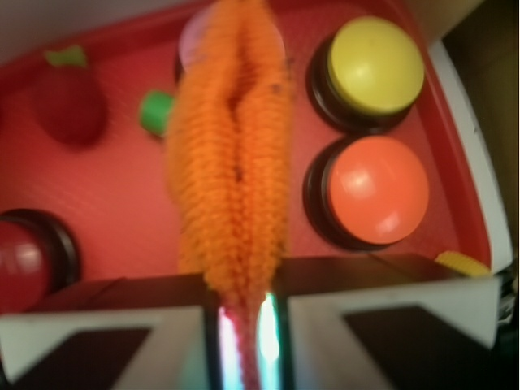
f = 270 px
<question>In comparison with the orange button at (378, 180), is the red tray at (106, 188) positioned left or right in the photo? Format: JSON</question>
<answer>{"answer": "left"}</answer>
<question>Is the orange button at (378, 180) less broad than 5 in? Format: JSON</question>
<answer>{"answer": true}</answer>
